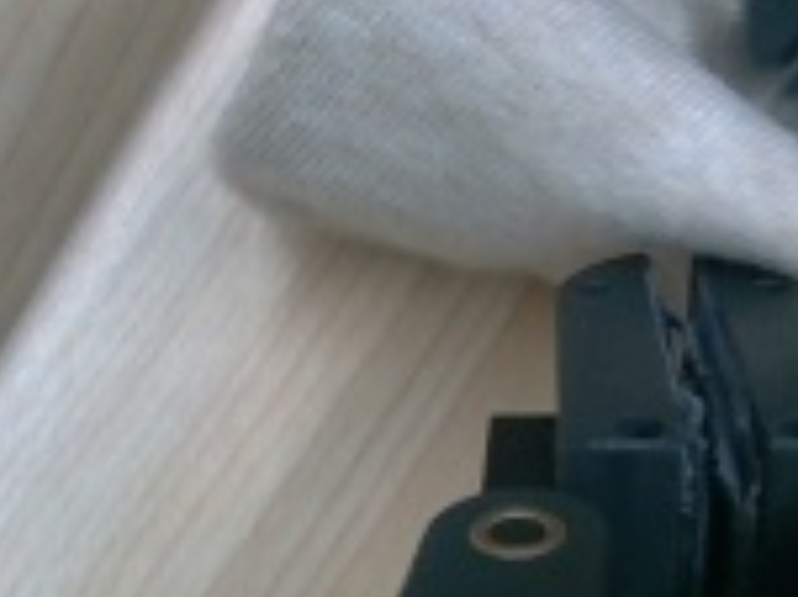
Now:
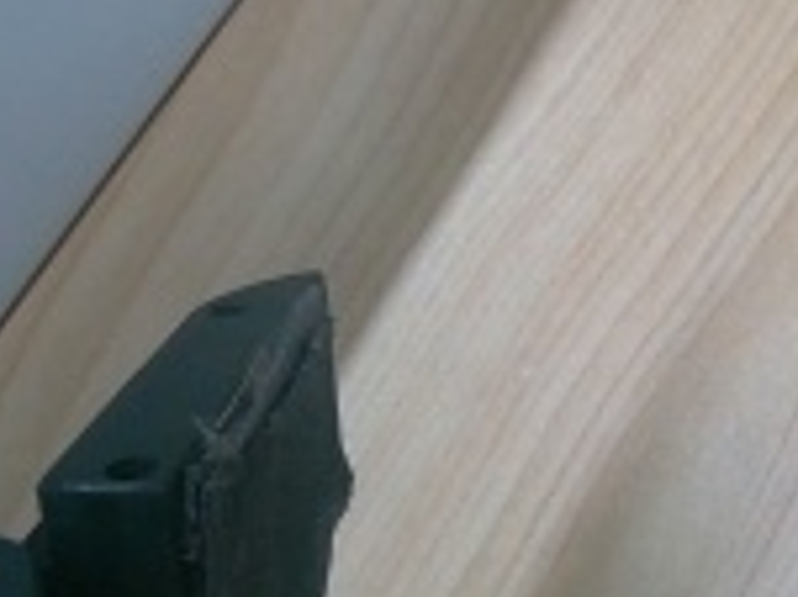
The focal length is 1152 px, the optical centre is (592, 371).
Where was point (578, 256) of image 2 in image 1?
[151, 503]
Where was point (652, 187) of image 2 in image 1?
[261, 394]
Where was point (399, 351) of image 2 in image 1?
out of view
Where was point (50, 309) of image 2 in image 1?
out of view
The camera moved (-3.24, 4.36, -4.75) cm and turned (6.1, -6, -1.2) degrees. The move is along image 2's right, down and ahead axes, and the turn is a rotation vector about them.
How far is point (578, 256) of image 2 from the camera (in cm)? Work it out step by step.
Same point in image 1: (151, 503)
Lens distortion: small
Corrected for the turn = (151, 503) rotated by (-6.1, 6, 1.2) degrees = (274, 615)
Disparity in y = 615 - 256 = 359 px
Pixels from centre = 615 - 371 = 244 px
Depth = (focal length * move down - pixels from centre * move ahead) / disparity = (1152 * 4.36 - 244 * (-4.75)) / 359 = (5022.72 - (-1159)) / 359 = 6181.72 / 359 = 17.2 cm
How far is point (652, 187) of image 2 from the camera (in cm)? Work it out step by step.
Same point in image 1: (261, 394)
Lens distortion: small
Corrected for the turn = (261, 394) rotated by (-6.1, 6, 1.2) degrees = (385, 510)
Disparity in y = 510 - 187 = 323 px
Pixels from centre = 510 - 371 = 139 px
Depth = (focal length * move down - pixels from centre * move ahead) / disparity = (1152 * 4.36 - 139 * (-4.75)) / 323 = (5022.72 - (-660.25)) / 323 = 5682.97 / 323 = 17.6 cm
